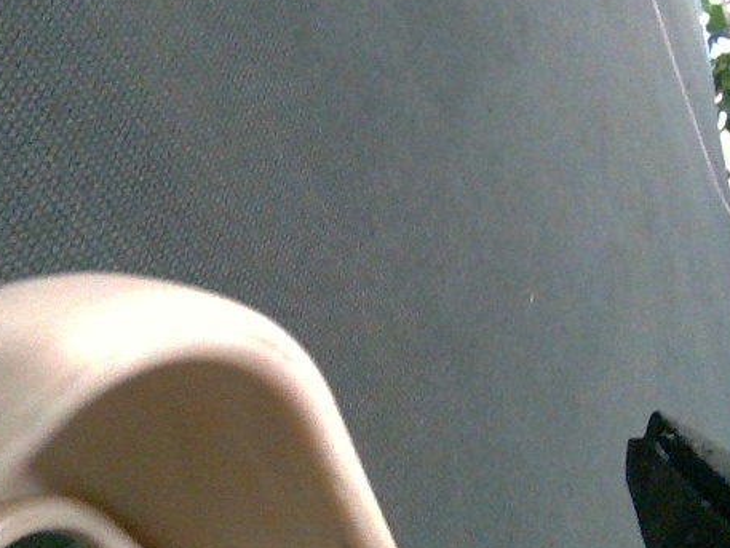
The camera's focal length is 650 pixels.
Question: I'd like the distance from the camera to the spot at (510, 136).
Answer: around 35 cm

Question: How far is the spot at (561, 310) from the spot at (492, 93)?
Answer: around 12 cm

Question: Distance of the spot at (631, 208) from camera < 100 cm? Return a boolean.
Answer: true

